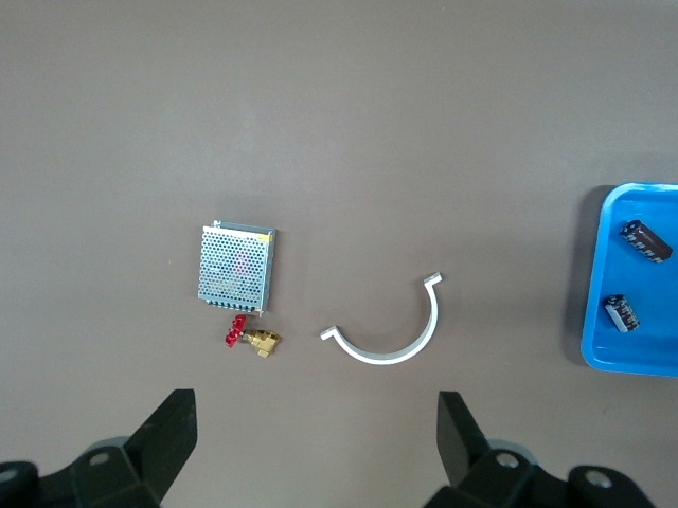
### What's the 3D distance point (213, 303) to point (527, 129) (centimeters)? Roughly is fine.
52 centimeters

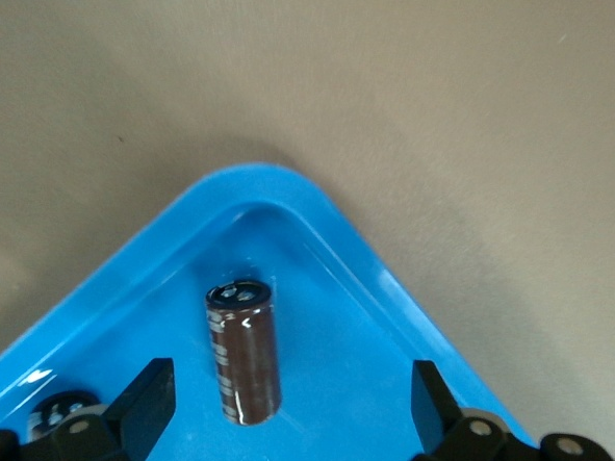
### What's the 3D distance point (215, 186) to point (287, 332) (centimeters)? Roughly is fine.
9 centimeters

